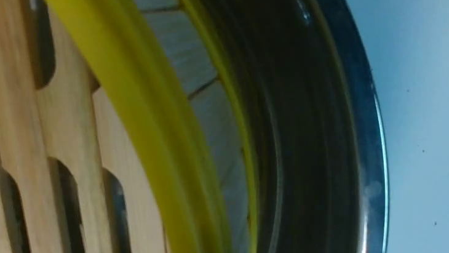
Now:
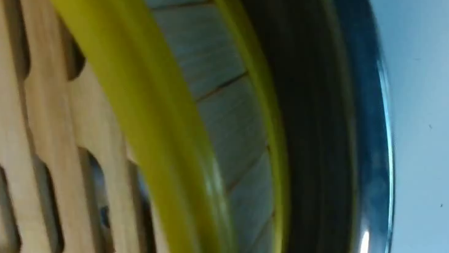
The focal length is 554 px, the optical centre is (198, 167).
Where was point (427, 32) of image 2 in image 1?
[417, 69]
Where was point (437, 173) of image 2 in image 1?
[428, 193]
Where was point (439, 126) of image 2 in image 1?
[430, 151]
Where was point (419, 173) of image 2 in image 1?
[413, 192]
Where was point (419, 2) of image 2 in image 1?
[410, 43]
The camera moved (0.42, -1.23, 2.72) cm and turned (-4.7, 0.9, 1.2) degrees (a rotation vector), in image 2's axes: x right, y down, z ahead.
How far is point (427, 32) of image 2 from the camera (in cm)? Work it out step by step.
In image 1: (417, 69)
Lens distortion: small
With the camera's turn undone = (417, 69) rotated by (4.7, -0.9, -1.2) degrees = (408, 18)
Parallax in x = 408 − 427 = -19 px
Pixels from centre = 408 − 198 = 210 px
Depth = (focal length × move right − pixels from centre × move ahead) ÷ parallax = (554 × 0.42 − 210 × 2.72) ÷ (-19) = (232.68 − 571.2) ÷ (-19) = -338.52 ÷ (-19) = 17.8 cm
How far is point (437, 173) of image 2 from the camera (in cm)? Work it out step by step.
In image 1: (428, 193)
Lens distortion: small
With the camera's turn undone = (428, 193) rotated by (4.7, -0.9, -1.2) degrees = (418, 143)
Parallax in y = 143 − 173 = -30 px
Pixels from centre = 143 − 167 = -24 px
Depth = (focal length × move down − pixels from centre × move ahead) ÷ parallax = (554 × (-1.23) − (-24) × 2.72) ÷ (-30) = (-681.42 − (-65.28)) ÷ (-30) = -616.14 ÷ (-30) = 20.5 cm
